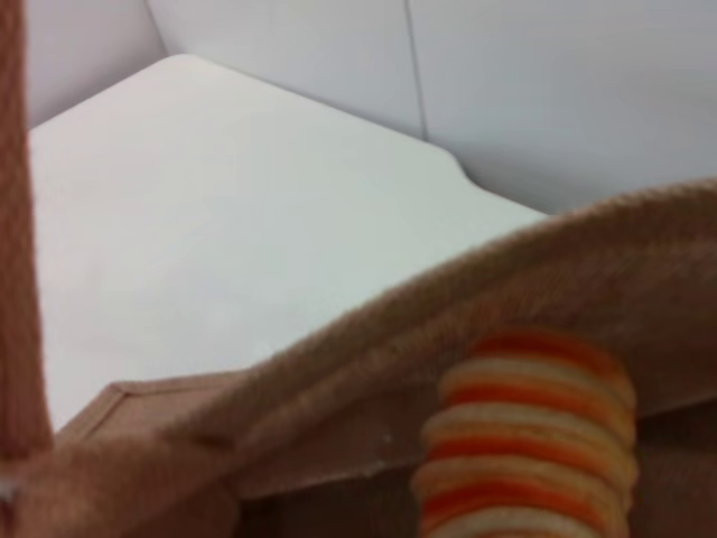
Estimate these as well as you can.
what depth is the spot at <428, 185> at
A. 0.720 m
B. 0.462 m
B
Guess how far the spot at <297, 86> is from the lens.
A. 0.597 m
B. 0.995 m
A
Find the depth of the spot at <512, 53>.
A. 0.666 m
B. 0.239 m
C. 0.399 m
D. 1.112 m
C
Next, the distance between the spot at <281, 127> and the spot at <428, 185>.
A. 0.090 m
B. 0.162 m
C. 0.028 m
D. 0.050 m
B
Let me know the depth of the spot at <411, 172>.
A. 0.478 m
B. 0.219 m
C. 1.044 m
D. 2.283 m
A
